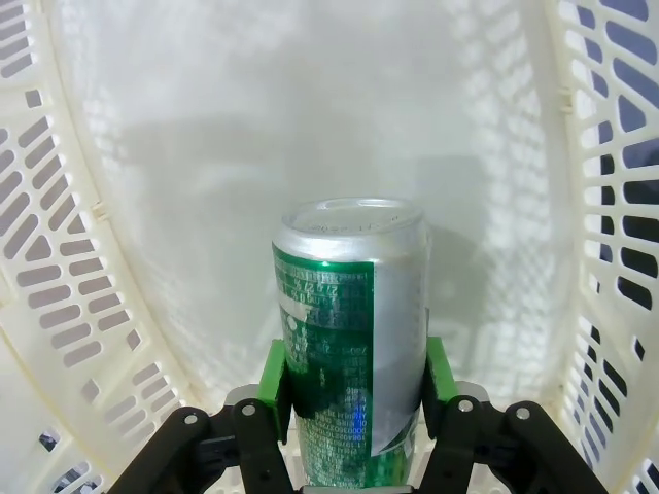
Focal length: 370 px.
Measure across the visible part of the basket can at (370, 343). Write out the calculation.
True size ≈ 4.5 cm
Edge pixels: (284, 343), (426, 343)
Size in the image = 426 - 284 = 142 px
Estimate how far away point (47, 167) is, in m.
0.15
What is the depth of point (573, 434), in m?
0.16
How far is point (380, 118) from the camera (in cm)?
14.3
